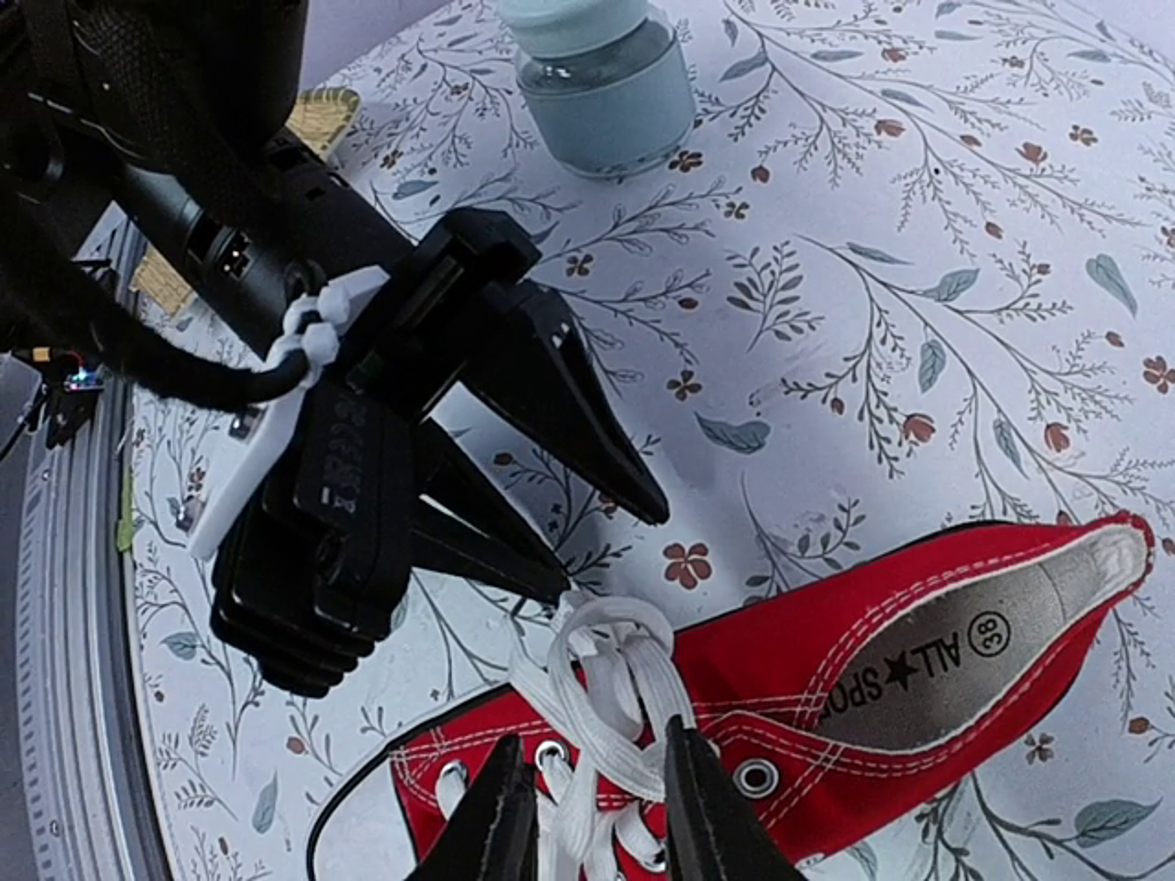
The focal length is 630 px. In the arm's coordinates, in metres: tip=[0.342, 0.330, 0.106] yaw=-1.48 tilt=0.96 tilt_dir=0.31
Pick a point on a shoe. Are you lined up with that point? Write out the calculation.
Shoe: at (850, 696)
Where the gripper would land, going straight down: (642, 751)
Gap right in the picture ≈ 0.049 m
Gap up in the picture ≈ 0.010 m
Picture right, in the arm's axes = (cos(yaw), sin(yaw)) = (cos(-1.48), sin(-1.48)) = (0.091, -0.996)
Picture up, in the arm's axes = (-sin(yaw), cos(yaw)) = (0.996, 0.091)
Move = gap right × picture right + gap up × picture up = 0.049 × (0.091, -0.996) + 0.010 × (0.996, 0.091) = (0.014, -0.048) m
New position = tip + move = (0.342, 0.330) + (0.014, -0.048) = (0.356, 0.282) m
Length of the move = √(0.014² + (-0.048)²) = 0.050 m
Lined up (within 0.02 m)? 0.050 ≥ 0.02, so no
